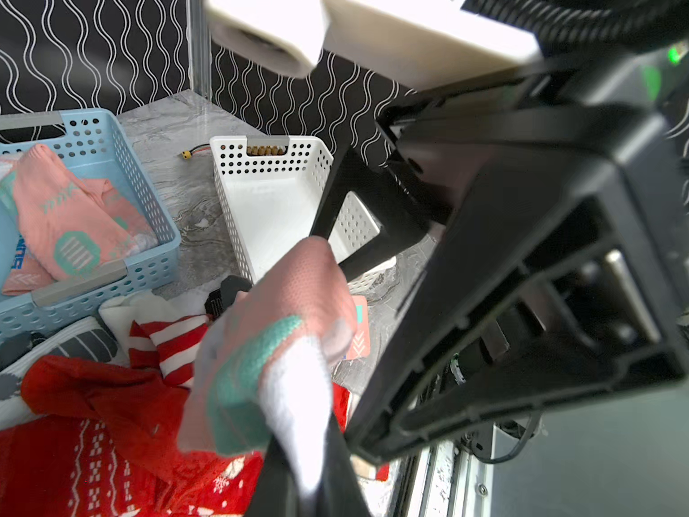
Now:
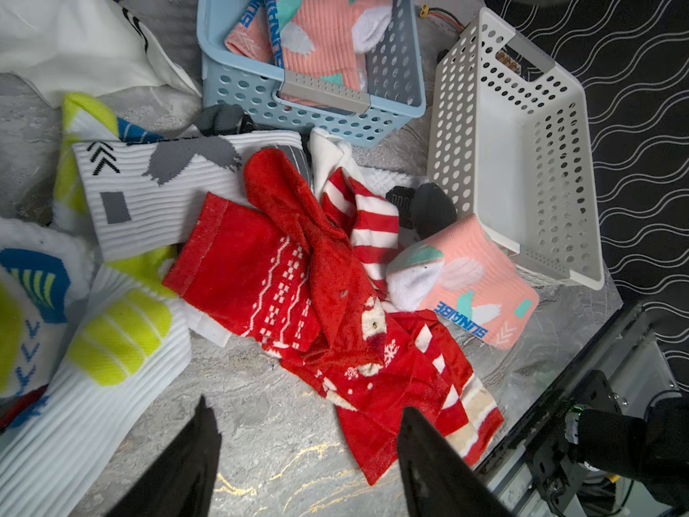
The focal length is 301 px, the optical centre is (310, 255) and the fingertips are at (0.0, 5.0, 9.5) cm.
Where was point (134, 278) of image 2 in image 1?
out of view
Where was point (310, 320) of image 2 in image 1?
[135, 474]
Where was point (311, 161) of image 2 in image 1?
[110, 330]
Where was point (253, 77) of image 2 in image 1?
[10, 311]
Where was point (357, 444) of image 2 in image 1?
out of view
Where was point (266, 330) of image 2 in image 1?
[95, 516]
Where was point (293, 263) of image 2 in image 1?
[98, 436]
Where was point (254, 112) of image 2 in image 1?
[43, 326]
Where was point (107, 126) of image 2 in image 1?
out of view
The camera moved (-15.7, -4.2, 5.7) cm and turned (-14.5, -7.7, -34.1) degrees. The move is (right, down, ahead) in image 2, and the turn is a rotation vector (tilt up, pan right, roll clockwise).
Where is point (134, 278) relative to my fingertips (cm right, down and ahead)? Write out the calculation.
In image 1: out of view, so can't triangulate
Estimated depth ≈ 20.9 cm
Right of the camera = (x - centre x) · depth / focal length = (134 - 310) · 20.9 / 301 = -12.2 cm
Down from the camera = (y - centre y) · depth / focal length = (278 - 255) · 20.9 / 301 = 1.6 cm
Offset = (right, down, depth) - fingertips = (-12.2, 1.6, 20.9) - (0.0, 5.0, 9.5) = (-12.2, -3.4, 11.4) cm
Between the fingers? no
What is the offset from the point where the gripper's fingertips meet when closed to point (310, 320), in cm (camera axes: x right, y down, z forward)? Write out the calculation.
In image 1: (135, 474)
Lens distortion: small
Corrected for the turn = (135, 474) rotated by (14.5, 7.7, 34.1) degrees = (141, 269)
Shift in x = 141 - 310 = -169 px
Pixels from centre = 141 - 310 = -169 px
Depth = (focal length · move right - pixels from centre · move ahead) / shift = (301 · (-15.7) - (-169) · 5.7) / (-169) = (-4725.7 - (-963.3)) / (-169) = -3762.4 / (-169) = 22.3 cm
Right of the camera ≈ 0.0 cm
Down from the camera ≈ 4.5 cm
Offset = (right, down, depth) - fingertips = (0.0, 4.5, 22.3) - (0.0, 5.0, 9.5) = (0.0, -0.5, 12.8) cm
Between the fingers? no
